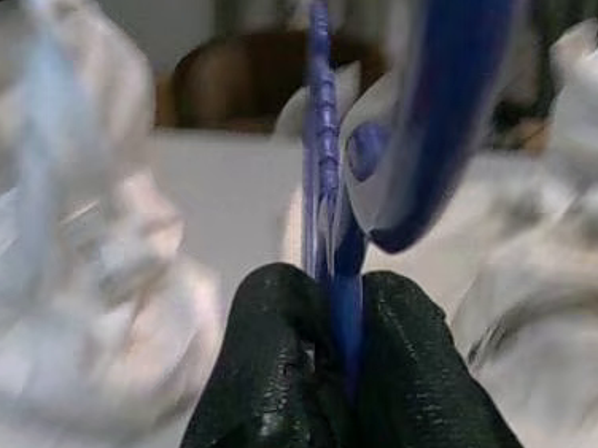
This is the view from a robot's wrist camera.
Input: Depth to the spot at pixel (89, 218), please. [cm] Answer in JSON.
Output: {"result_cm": 28.1}
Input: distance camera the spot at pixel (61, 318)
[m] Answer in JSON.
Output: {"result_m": 0.281}
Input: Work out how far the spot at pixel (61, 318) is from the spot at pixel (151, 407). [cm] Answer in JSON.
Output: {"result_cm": 6.2}
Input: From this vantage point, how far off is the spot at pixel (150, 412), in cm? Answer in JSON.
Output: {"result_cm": 30.4}
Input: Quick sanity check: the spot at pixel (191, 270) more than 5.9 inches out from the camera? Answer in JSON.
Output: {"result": true}
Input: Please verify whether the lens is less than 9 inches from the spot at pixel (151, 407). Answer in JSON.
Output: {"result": false}
